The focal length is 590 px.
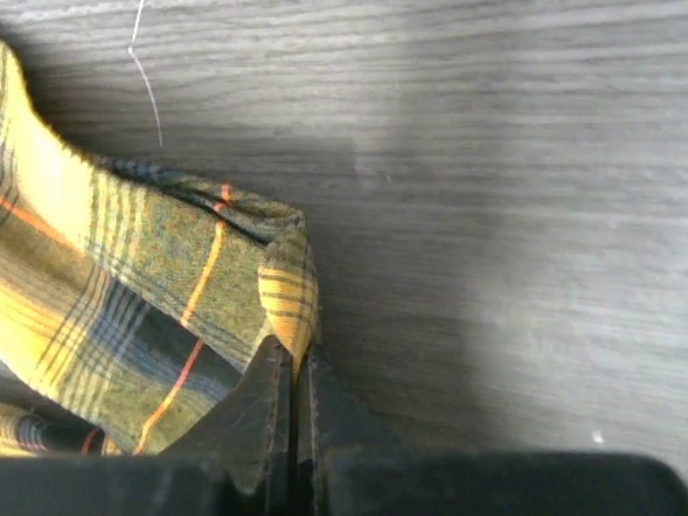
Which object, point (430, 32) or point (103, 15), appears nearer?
point (430, 32)

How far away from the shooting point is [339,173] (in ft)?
0.53

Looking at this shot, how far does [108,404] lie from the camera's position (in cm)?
21.0

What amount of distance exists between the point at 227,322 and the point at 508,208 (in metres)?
0.09

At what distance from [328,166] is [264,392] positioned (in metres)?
0.08

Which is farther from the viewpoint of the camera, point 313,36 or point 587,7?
point 313,36

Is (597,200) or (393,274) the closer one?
(597,200)

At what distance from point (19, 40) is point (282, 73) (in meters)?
0.09

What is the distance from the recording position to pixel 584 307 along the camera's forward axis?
154mm

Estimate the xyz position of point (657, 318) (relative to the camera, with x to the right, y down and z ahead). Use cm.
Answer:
(7.7, 1.5, 14.9)

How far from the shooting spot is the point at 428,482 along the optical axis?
33 millimetres

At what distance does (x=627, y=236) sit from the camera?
14.3 cm

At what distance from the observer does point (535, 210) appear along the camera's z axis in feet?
0.48

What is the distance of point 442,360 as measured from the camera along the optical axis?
17.6 centimetres

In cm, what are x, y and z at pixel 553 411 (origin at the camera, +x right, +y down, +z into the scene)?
(5.9, 4.4, 17.0)

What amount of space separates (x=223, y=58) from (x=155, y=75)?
2.4 centimetres

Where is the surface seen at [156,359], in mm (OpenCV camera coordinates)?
(-65, 35, 200)

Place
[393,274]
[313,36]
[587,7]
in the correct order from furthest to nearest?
[393,274] > [313,36] > [587,7]

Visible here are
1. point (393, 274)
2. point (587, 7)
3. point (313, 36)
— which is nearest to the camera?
point (587, 7)

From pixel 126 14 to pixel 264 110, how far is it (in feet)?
0.16

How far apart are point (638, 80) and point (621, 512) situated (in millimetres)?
118

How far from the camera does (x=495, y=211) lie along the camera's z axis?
5.96 inches

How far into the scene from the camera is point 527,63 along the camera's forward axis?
0.441 feet
